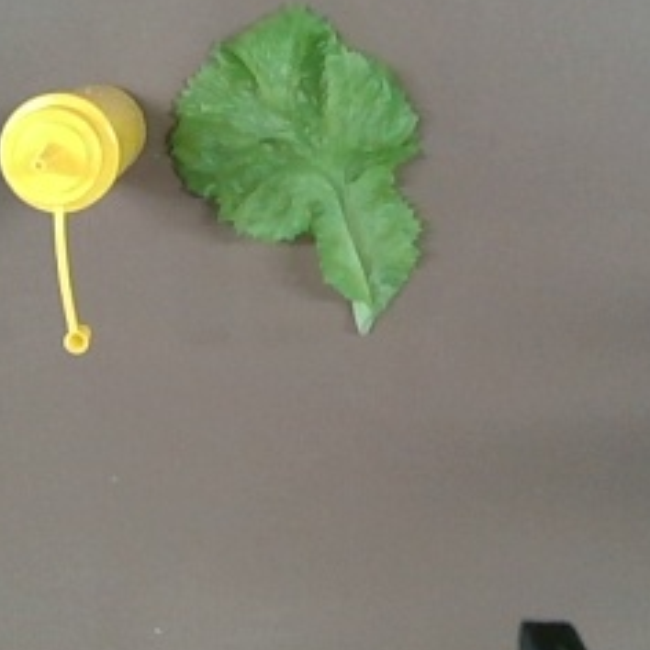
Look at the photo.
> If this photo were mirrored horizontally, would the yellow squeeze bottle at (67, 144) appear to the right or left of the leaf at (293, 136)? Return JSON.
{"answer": "right"}
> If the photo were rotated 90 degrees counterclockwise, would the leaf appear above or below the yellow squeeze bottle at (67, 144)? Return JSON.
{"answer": "above"}
